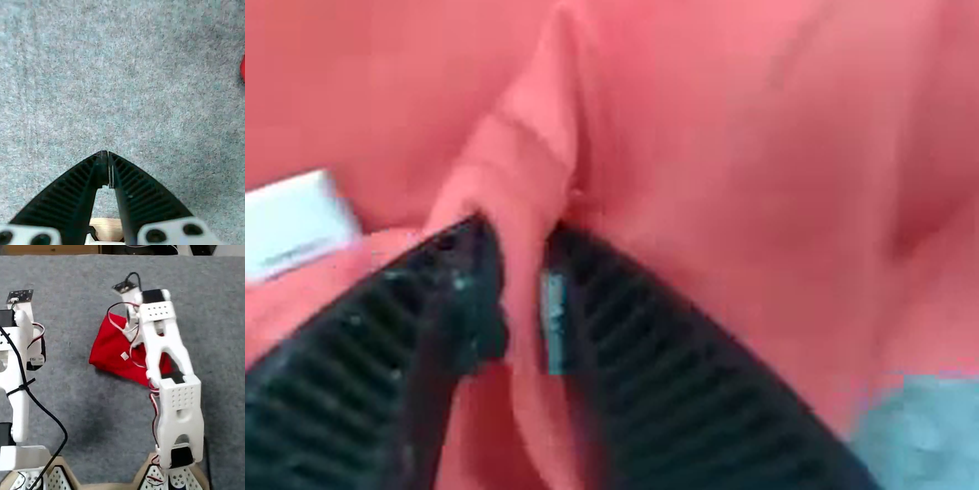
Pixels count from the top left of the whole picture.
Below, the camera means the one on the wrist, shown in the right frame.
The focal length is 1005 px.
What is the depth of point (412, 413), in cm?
10.0
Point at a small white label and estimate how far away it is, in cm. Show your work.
Position in the image: (279, 226)
Endpoints: (264, 187), (296, 268)
Span in pixels = sqrt((296 - 264)**2 + (268 - 187)**2) = 87 px
Actual span ~ 1.4 cm
Distance from the camera = focal length * actual span / span in pixels = 1005 * 1.4 / 87 = 16.2 cm
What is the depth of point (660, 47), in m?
0.151
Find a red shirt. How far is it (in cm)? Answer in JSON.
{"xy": [718, 19], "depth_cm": 14.8}
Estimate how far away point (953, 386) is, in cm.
17.6
